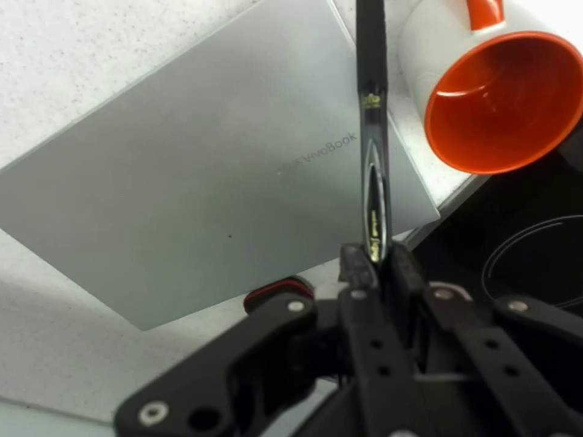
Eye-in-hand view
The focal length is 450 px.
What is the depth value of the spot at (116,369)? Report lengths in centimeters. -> Close to 61.4 centimeters.
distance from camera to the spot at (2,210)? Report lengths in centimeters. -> About 41.3 centimeters.
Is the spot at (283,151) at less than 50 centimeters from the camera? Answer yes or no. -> yes
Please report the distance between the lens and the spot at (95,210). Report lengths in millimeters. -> Somewhere near 403 millimeters.
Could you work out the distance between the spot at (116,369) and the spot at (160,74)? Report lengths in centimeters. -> Close to 45.5 centimeters.
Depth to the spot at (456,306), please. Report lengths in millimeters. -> 122 millimeters from the camera.
